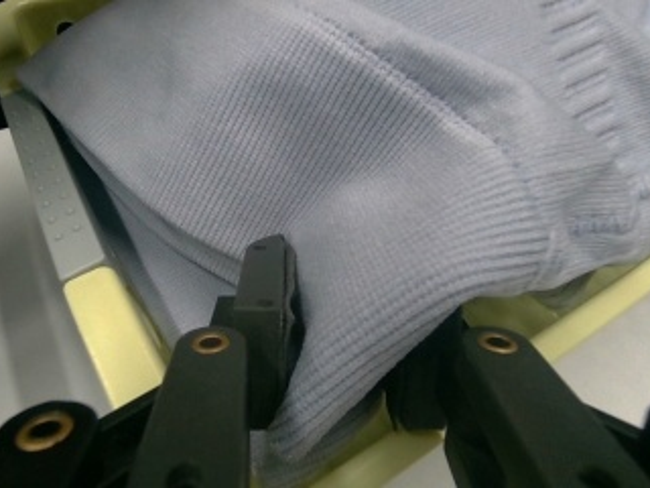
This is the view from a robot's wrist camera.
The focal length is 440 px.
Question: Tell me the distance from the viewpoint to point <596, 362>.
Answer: 0.186 metres.

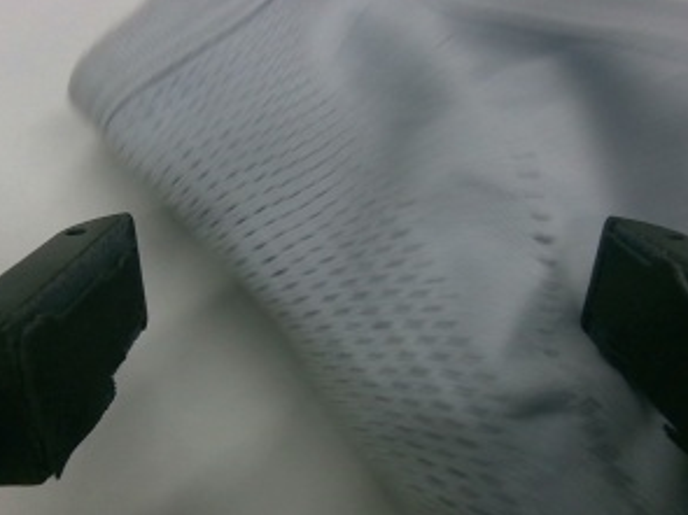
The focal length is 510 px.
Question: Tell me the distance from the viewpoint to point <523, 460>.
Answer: 0.089 metres.

